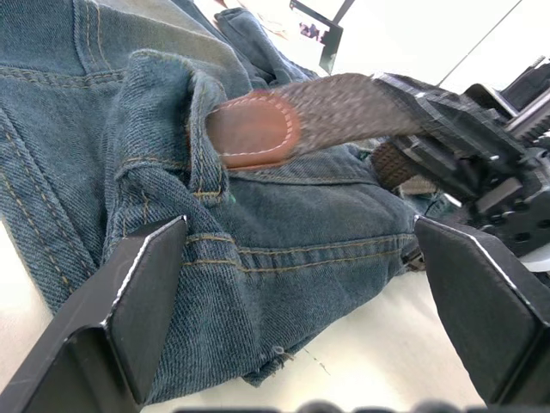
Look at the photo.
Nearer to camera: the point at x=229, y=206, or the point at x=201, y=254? point at x=201, y=254
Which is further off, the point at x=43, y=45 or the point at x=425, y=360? point at x=425, y=360
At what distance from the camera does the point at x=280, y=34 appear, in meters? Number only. 0.628
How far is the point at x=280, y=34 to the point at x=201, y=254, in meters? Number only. 0.625
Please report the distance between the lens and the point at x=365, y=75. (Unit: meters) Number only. 0.131
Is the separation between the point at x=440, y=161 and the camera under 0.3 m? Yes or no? Yes.
